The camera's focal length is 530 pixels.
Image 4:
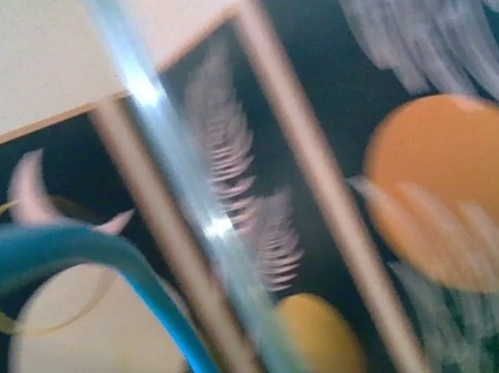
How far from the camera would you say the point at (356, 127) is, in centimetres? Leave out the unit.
61.3

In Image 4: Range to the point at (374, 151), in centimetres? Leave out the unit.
60.9

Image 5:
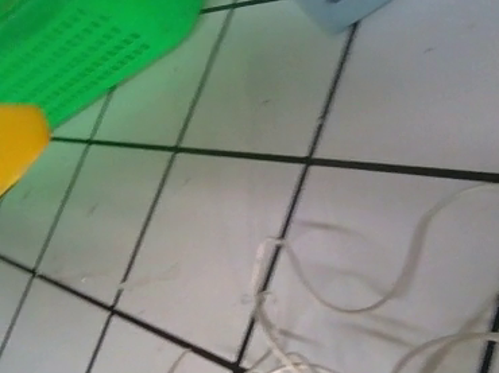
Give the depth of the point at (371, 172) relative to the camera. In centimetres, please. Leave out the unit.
22.7

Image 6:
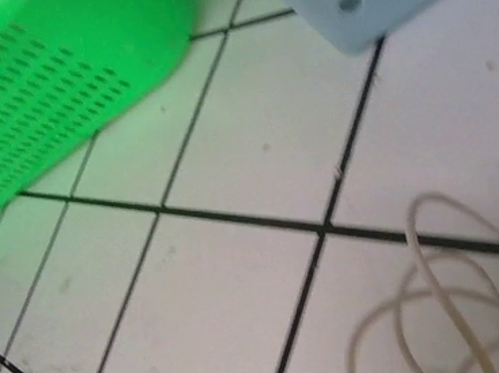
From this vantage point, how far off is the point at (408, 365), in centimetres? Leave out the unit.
13.9

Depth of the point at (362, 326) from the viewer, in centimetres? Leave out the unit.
15.3

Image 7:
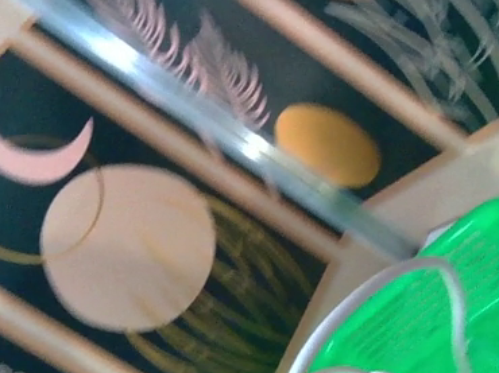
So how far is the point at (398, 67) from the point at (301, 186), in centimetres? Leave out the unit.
30.3

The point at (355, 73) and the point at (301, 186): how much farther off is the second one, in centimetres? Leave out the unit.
20.8

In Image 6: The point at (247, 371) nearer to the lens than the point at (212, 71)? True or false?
true

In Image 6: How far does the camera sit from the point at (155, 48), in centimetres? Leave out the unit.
27.7

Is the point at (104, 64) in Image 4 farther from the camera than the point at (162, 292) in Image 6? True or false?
true

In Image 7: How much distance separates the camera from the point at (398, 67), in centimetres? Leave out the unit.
65.1

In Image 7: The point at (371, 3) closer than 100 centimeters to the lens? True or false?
true

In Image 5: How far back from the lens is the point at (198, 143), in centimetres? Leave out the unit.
30.8

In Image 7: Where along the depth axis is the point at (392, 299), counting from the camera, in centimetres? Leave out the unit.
65.3

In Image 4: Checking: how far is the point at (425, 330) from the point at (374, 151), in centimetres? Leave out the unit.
24.7

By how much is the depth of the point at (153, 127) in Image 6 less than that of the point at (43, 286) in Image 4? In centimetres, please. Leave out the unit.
44.3

